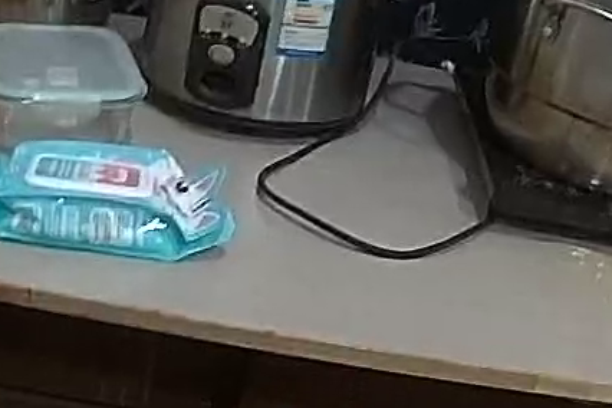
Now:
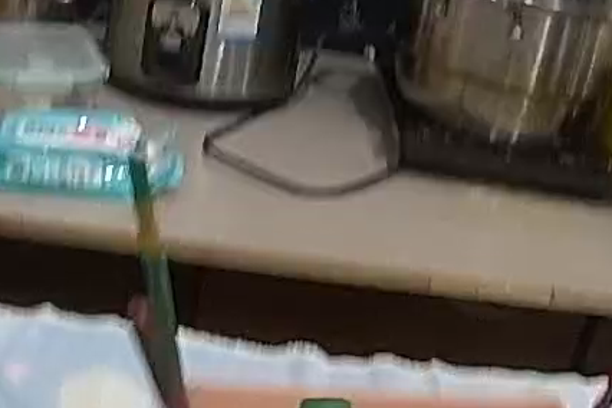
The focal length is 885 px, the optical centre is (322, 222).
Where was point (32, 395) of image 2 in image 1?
out of view
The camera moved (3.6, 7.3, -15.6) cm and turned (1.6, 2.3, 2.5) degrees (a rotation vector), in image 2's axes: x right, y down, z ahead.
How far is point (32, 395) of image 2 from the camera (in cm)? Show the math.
Match in image 1: out of view, so can't triangulate
Depth by eye ≈ 53.9 cm
